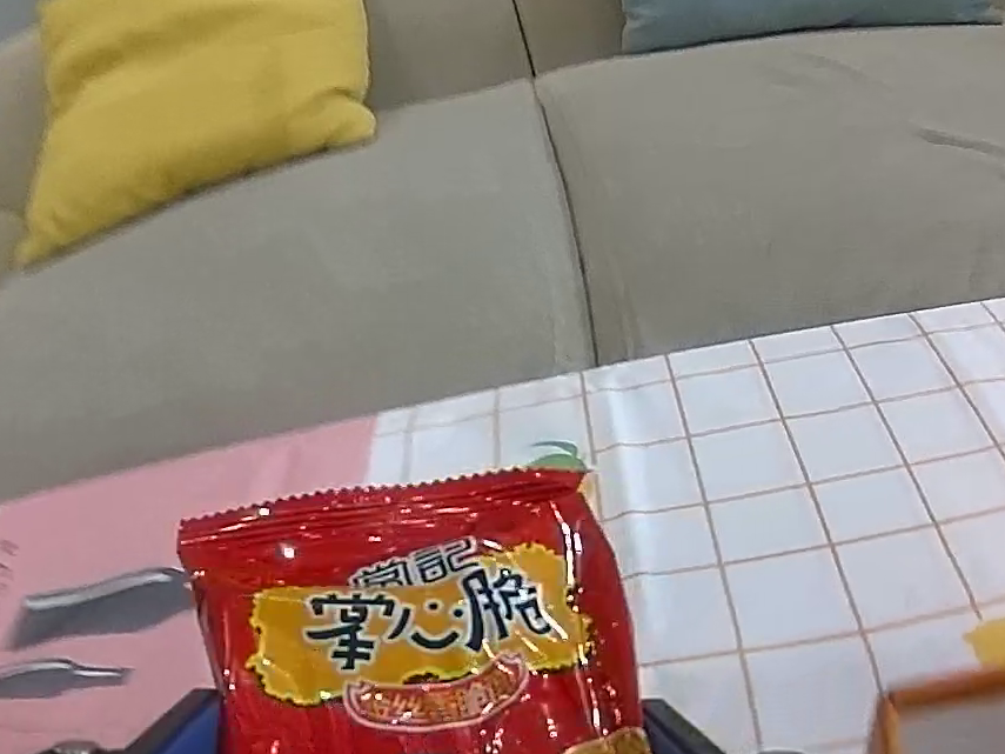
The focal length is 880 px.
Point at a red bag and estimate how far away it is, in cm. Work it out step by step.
Position in the image: (434, 742)
Edges: (220, 752), (638, 706)
Apparent span = √((638 - 220)² + (752 - 706)²) = 421 px
Physical span ≈ 6.4 cm
Depth = focal length · physical span / apparent span = 880 · 6.4 / 421 = 13.4 cm
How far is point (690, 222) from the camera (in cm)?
56.2
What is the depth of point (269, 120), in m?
0.83
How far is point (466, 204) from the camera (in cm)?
67.8
